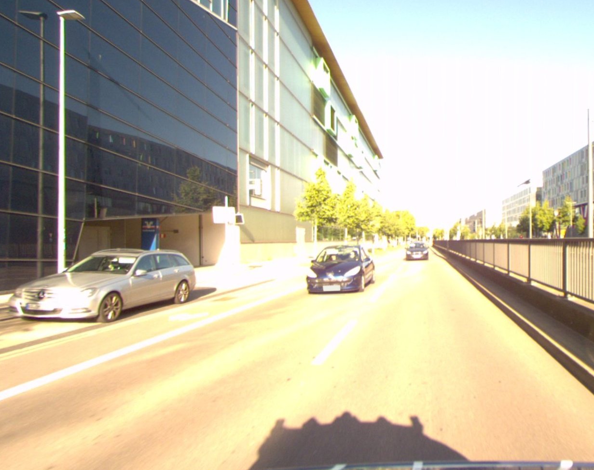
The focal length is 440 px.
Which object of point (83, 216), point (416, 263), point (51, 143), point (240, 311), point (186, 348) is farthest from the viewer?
point (416, 263)

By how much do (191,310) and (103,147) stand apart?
8652 mm

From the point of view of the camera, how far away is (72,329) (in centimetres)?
1071

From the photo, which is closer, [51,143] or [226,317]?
[226,317]

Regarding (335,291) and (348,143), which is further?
(348,143)

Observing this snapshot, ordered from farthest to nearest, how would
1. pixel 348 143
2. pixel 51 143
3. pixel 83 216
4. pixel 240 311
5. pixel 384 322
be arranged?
pixel 348 143
pixel 83 216
pixel 51 143
pixel 240 311
pixel 384 322

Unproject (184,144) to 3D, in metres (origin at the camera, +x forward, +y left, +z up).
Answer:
(23.61, 4.91, 4.34)

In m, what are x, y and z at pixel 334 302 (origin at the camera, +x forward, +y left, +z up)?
(12.59, -1.20, -1.91)

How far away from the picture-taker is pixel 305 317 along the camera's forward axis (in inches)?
404

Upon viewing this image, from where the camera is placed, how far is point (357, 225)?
40.6 m

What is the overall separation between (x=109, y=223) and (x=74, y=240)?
4.96 meters

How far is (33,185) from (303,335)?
1111cm

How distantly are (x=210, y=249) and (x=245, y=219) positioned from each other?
2.89m

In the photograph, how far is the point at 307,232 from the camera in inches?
1755

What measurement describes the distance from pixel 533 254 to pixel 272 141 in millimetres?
28878

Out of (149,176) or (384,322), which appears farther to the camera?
(149,176)

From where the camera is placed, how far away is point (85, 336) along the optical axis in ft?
32.2

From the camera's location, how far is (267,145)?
114 feet

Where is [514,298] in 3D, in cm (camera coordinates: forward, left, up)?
(960, -522, -153)

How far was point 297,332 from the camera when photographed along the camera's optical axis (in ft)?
28.2

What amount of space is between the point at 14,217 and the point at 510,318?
13993 mm

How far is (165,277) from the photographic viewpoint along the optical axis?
1248 cm

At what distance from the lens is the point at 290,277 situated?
22033mm
